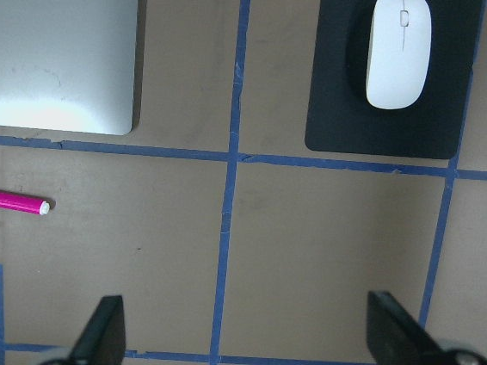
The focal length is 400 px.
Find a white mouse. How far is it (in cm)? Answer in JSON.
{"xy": [399, 41], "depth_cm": 38.1}
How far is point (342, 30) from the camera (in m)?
0.402
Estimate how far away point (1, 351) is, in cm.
46.0
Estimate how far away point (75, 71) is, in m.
0.395
